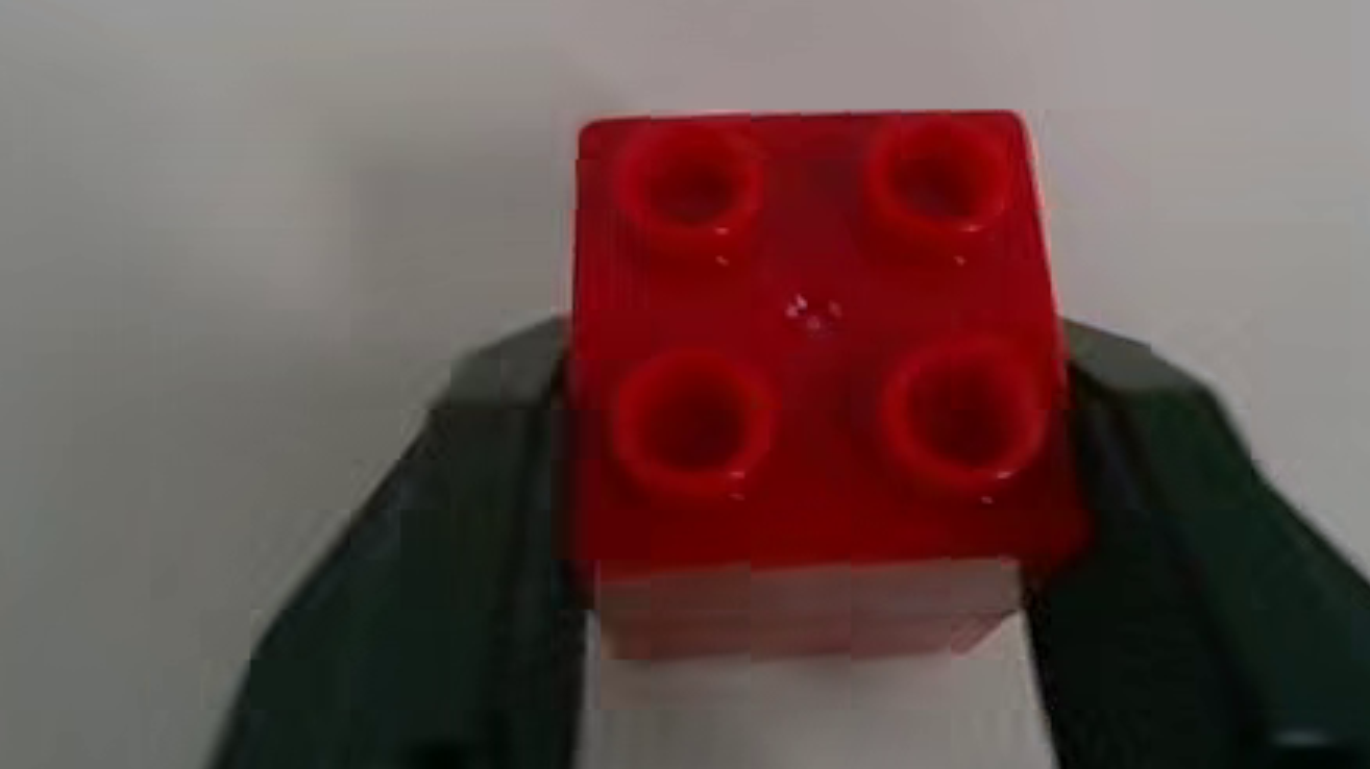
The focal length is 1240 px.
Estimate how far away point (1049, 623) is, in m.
0.08
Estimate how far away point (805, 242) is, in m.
0.08
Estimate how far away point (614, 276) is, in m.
0.08
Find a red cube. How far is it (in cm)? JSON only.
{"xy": [824, 461], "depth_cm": 7.7}
